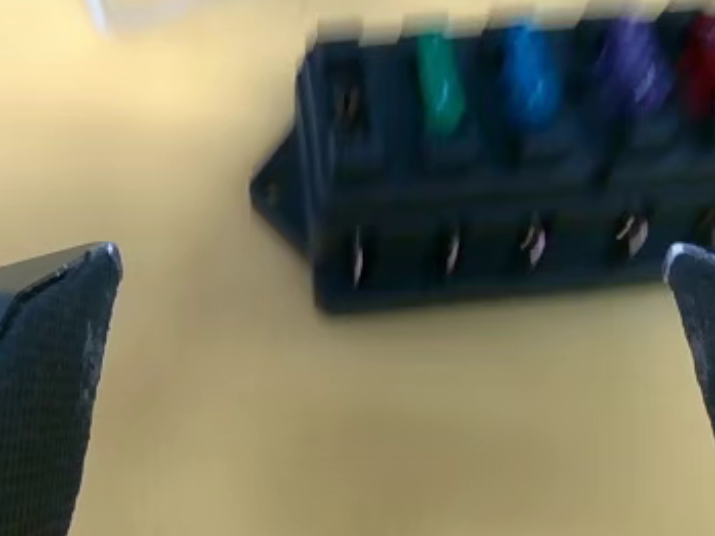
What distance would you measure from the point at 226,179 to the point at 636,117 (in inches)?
3.21

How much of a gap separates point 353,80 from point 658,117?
52mm

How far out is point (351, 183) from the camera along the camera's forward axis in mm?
136

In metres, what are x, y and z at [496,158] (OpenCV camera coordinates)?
(0.024, -0.019, 0.138)

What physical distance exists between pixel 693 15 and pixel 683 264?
65mm

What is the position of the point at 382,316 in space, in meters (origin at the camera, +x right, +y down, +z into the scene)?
(0.004, 0.009, 0.158)

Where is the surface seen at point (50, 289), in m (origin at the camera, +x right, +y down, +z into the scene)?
(-0.030, 0.002, 0.079)

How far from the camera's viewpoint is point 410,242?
0.478ft

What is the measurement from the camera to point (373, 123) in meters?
0.14

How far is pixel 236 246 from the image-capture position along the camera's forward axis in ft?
0.53

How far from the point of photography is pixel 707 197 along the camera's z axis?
0.14 m

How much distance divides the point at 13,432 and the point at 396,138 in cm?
8.6

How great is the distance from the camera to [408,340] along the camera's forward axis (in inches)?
6.17

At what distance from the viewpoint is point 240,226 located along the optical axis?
164 mm

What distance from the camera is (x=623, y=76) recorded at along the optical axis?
13.8 centimetres

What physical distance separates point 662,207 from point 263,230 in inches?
2.99

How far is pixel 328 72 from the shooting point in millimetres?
143
